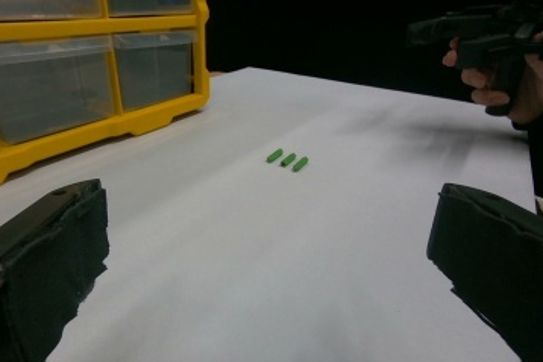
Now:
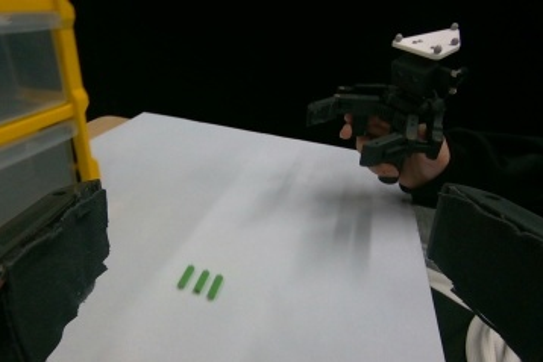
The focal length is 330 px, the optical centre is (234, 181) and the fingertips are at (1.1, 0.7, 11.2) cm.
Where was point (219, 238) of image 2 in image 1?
[308, 139]
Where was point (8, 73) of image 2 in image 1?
out of view
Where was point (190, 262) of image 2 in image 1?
[279, 147]
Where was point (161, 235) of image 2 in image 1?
[255, 133]
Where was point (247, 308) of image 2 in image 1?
[328, 180]
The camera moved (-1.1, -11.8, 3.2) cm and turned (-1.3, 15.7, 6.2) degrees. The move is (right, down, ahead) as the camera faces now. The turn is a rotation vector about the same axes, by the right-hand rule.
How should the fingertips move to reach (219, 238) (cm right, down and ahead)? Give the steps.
Match in image 1: (308, 139)
Lens distortion: small
Without the rotation = (308, 139) rotated by (1.3, -15.7, -6.2) degrees = (211, 130)
Disparity in y = 130 - 238 = -108 px
Pixels from centre = 130 - 181 = -51 px
Depth = (focal length * move down - pixels from centre * move ahead) / disparity = (330 * (-11.8) - (-51) * 3.2) / (-108) = (-3894 - (-163.2)) / (-108) = -3730.8 / (-108) = 34.5 cm
Right of the camera = (x - centre x) * depth / focal length = (219 - 234) * 34.5 / 330 = -1.6 cm
Down from the camera = (y - centre y) * depth / focal length = (238 - 181) * 34.5 / 330 = 6.0 cm
Offset = (right, down, depth) - fingertips = (-1.6, 6.0, 34.5) - (1.1, 0.7, 11.2) = (-2.7, 5.3, 23.3) cm
Would closing now pinch that exact spot? no
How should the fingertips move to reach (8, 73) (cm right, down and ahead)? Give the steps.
Match in image 1: out of view, so can't triangulate
Depth by eye: about 26.0 cm
Right of the camera: about -18.1 cm
Down from the camera: about -8.6 cm
Offset = (right, down, depth) - fingertips = (-18.1, -8.6, 26.0) - (1.1, 0.7, 11.2) = (-19.2, -9.3, 14.8) cm
Would closing now pinch that exact spot? no
